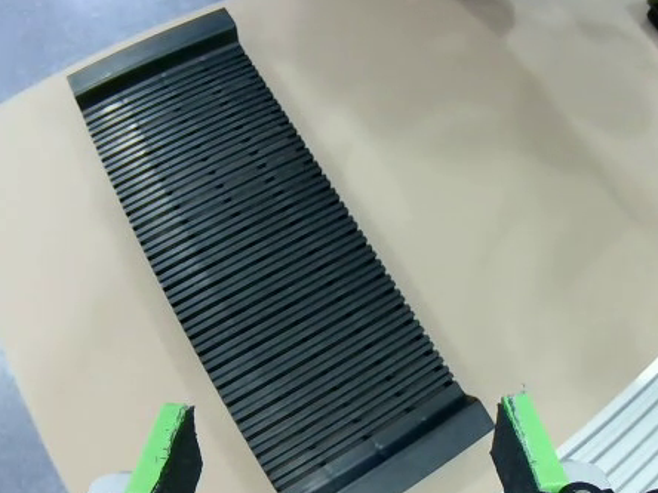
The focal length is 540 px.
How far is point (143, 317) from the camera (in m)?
0.447
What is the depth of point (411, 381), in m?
0.444
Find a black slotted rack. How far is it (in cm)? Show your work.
Location: (261, 270)
Endpoints: (179, 321), (350, 215)
Size in the image = sqrt((350 - 179)**2 + (321 - 215)**2) = 201 px
Actual size ~ 17.7 cm
Depth = focal length * actual size / size in the image = 540 * 17.7 / 201 = 47.6 cm
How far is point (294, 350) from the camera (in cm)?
43.8
